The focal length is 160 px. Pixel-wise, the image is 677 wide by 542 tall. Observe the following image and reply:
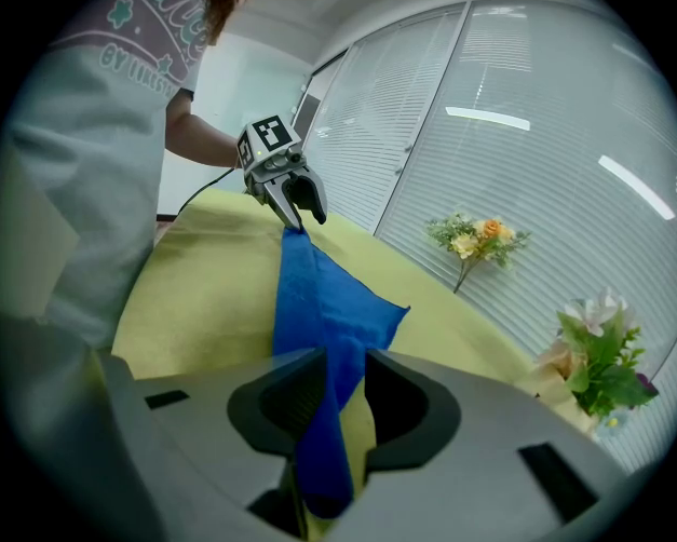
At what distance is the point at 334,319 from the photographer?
16.1 centimetres

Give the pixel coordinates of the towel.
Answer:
(319, 307)

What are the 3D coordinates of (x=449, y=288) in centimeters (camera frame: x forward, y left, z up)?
(42.3, -32.9, -5.5)

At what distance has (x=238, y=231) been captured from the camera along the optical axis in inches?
9.88

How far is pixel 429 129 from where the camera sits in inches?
16.86

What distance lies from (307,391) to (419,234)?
548 mm

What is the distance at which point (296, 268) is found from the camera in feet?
0.64

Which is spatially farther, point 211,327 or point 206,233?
point 206,233

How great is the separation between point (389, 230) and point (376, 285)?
1.310 feet

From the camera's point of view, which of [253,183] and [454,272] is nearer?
[253,183]

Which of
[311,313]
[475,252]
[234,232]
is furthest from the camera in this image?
[475,252]

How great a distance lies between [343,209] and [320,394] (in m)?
0.82

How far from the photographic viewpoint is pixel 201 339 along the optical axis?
92 millimetres

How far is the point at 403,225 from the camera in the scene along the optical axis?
0.55m

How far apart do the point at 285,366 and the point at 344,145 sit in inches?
42.25

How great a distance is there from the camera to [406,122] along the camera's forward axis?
0.49 m

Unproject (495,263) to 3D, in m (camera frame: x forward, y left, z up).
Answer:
(0.325, -0.411, 0.016)

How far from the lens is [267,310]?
0.14 meters
